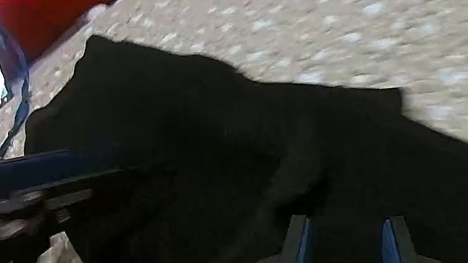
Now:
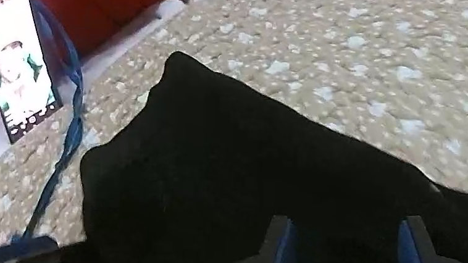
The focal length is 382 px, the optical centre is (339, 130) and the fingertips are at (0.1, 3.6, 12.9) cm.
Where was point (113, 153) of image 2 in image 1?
[48, 106]
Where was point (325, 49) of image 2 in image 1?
[205, 20]
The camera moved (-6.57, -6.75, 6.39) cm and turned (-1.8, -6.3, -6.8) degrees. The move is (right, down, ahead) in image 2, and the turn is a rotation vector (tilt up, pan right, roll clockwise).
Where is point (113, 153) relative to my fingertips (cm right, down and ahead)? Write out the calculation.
Match in image 1: (48, 106)
Lens distortion: too large to triangulate
Estimated depth ≈ 20.5 cm
Right of the camera ≈ -13.9 cm
Down from the camera ≈ 1.4 cm
From the fingertips = (right, down, depth) − fingertips = (-13.9, 1.4, 20.5) − (0.1, 3.6, 12.9) = (-14.0, -2.2, 7.6) cm
Between the fingers? no
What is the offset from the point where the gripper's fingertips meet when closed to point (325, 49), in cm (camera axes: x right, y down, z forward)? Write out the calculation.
Match in image 1: (205, 20)
Lens distortion: too large to triangulate
Estimated depth ≈ 28.3 cm
Right of the camera = (x − centre x) × depth ÷ focal length = (325 − 339) × 28.3 ÷ 382 = -1.0 cm
Down from the camera = (y − centre y) × depth ÷ focal length = (49 − 130) × 28.3 ÷ 382 = -6.0 cm
From the fingertips = (right, down, depth) − fingertips = (-1.0, -6.0, 28.3) − (0.1, 3.6, 12.9) = (-1.1, -9.6, 15.4) cm
Between the fingers? no
